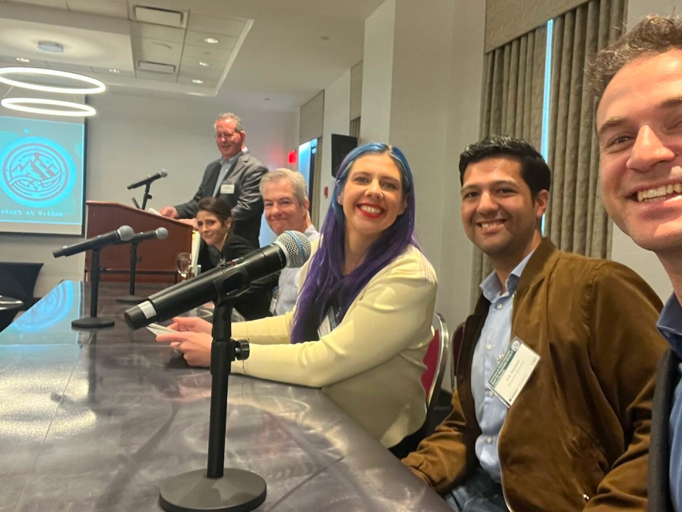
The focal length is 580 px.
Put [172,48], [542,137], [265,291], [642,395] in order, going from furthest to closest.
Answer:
[172,48] → [542,137] → [265,291] → [642,395]

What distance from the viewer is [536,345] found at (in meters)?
1.26

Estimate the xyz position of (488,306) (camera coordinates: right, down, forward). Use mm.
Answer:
(398, 135, 1546)

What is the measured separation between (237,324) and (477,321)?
88 centimetres

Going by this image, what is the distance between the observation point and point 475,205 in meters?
1.53

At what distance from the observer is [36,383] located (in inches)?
53.0

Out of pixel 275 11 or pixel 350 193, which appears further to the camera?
pixel 275 11

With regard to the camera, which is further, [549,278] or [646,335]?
[549,278]

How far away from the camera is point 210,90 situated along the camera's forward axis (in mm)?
8310

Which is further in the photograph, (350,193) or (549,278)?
(350,193)

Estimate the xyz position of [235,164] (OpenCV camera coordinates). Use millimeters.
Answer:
(-839, -729, 4633)

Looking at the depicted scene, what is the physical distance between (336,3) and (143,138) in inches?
197

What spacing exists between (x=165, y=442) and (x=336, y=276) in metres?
0.87

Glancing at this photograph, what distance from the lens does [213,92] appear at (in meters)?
8.36

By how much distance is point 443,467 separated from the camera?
4.56 feet

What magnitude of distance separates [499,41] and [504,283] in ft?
10.0

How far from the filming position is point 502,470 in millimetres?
1256

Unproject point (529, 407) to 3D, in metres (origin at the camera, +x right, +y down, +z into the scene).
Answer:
(0.40, 0.32, 1.23)

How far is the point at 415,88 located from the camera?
454 cm

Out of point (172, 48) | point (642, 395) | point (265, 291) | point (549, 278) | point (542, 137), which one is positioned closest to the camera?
point (642, 395)

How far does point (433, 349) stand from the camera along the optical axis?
2.00 meters

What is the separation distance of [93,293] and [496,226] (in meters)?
1.43

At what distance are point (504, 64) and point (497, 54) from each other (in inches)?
4.0
